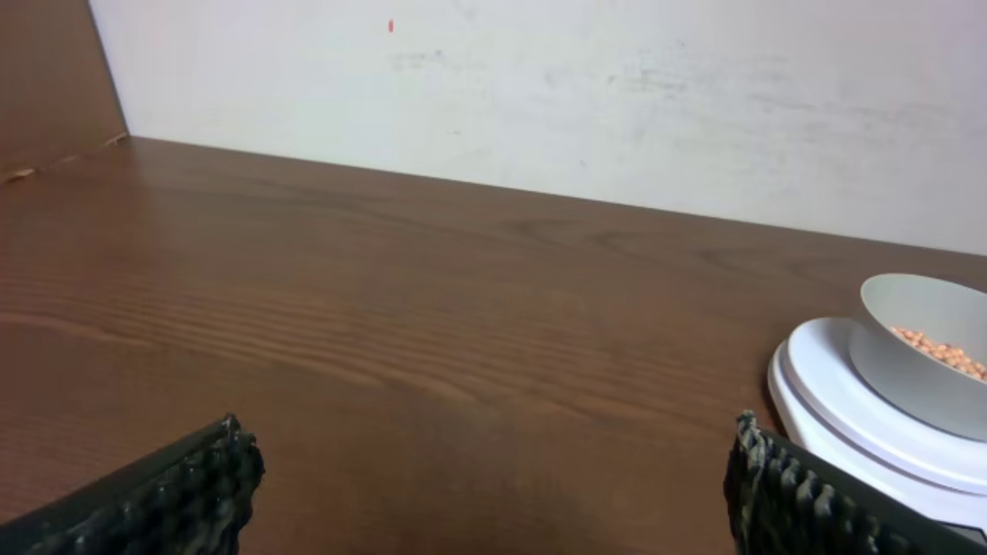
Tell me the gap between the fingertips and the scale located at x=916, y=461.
303 mm.

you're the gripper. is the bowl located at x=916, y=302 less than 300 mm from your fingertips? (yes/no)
No.

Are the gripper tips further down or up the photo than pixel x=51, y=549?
Up.

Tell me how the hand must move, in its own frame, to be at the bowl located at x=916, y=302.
Right 292 mm / down 95 mm / forward 231 mm.

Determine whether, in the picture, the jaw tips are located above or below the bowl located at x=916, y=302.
Below.

